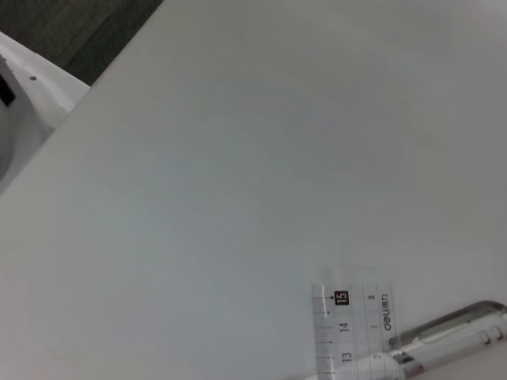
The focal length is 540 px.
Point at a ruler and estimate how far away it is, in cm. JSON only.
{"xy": [360, 376], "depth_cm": 18.7}
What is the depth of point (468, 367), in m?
0.20
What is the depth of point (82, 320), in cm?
19.6
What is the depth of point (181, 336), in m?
0.20
